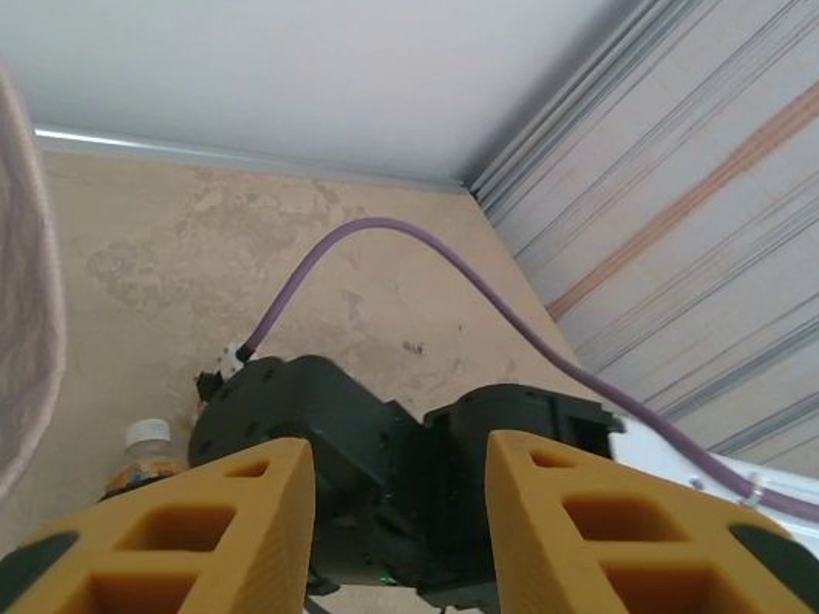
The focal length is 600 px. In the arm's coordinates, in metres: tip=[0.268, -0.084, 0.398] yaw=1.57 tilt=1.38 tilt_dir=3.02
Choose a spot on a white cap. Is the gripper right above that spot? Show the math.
White cap: pixel (153, 429)
Spot straight below the gripper: below the image
Error right in the image ≈ 0.017 m
Error up in the image ≈ 0.215 m
Image right, in the arm's axes = (cos(yaw), sin(yaw)) = (cos(1.57), sin(1.57)) = (0.001, 1.000)
Image up, in the arm's axes = (-sin(yaw), cos(yaw)) = (-1.000, 0.001)
Move = error right · image right + error up · image up = 0.017 · (0.001, 1.000) + 0.215 · (-1.000, 0.001) = (-0.215, 0.017) m
Goal = tip + move = (0.268, -0.084) + (-0.215, 0.017) = (0.053, -0.067) m
Distance to move = √((-0.215)² + 0.017²) = 0.216 m
Lined up (within 0.02 m)? 0.216 ≥ 0.02, so no
